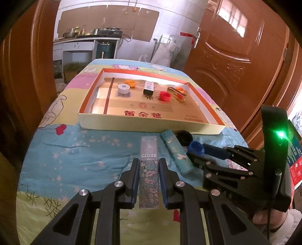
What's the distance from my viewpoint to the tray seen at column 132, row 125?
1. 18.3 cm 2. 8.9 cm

1

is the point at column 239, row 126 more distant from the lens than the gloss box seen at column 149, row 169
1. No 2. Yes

2

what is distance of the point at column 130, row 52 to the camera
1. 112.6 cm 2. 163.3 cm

2

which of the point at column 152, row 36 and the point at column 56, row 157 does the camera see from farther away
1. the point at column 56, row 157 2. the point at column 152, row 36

2

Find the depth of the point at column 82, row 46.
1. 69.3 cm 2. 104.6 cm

2

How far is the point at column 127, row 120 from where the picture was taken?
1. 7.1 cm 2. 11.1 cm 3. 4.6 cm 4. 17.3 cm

4

